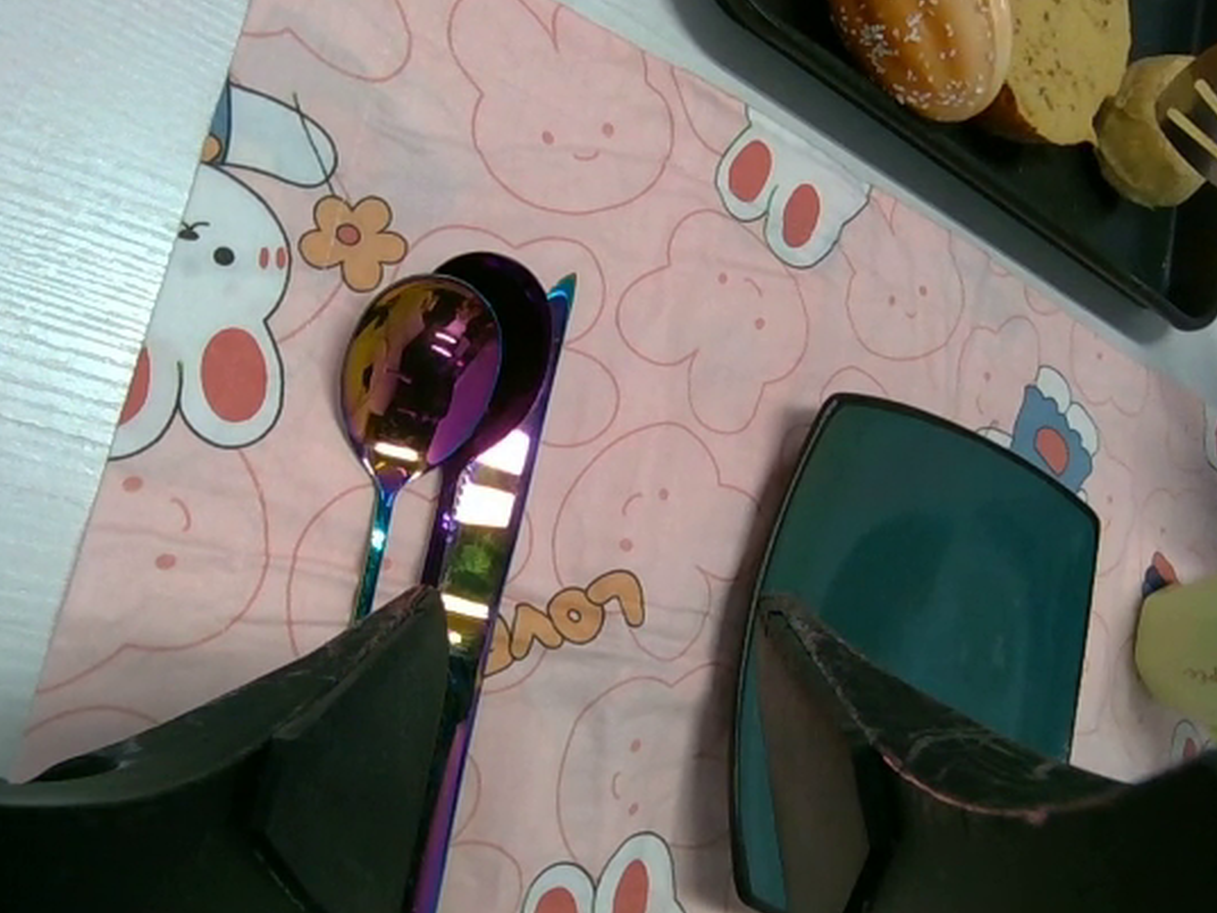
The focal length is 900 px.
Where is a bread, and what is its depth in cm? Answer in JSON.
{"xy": [922, 23], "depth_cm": 29.0}
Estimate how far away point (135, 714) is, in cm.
20.4
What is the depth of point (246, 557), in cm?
21.8
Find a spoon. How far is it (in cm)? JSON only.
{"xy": [423, 359], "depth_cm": 21.6}
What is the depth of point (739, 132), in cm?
30.2
